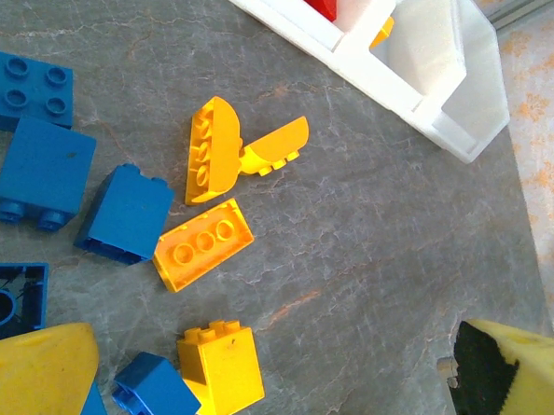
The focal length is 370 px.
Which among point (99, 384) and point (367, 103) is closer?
point (99, 384)

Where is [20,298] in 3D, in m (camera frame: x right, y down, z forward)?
(-0.102, 0.036, 0.142)

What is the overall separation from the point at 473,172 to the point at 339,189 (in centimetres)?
30.7

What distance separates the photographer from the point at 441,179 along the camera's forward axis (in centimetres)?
46.4

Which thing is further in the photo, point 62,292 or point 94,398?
point 62,292

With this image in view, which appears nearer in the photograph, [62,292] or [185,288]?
[62,292]

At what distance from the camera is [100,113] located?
20.8 centimetres

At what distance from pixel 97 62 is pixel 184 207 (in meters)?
0.10

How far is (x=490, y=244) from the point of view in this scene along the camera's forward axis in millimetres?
515

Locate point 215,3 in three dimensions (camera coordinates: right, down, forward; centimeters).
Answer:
(-4.8, -16.1, 28.4)

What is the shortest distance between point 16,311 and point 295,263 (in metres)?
0.18

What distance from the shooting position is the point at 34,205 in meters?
0.15

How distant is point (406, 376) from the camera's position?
333 mm

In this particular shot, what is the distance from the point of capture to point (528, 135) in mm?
710

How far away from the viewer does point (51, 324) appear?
17.2 cm

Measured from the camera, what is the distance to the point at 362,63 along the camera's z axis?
1.067ft

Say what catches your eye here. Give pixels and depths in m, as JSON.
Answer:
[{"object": "blue block", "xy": [152, 394], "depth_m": 0.165}, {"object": "glossy yellow cube", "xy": [219, 369], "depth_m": 0.188}]

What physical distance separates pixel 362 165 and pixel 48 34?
272 millimetres
